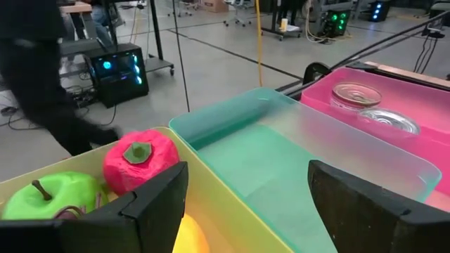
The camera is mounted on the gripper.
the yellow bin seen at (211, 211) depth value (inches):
9
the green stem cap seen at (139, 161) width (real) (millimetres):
27
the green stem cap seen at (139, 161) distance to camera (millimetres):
219
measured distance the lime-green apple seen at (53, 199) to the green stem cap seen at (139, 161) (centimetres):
7
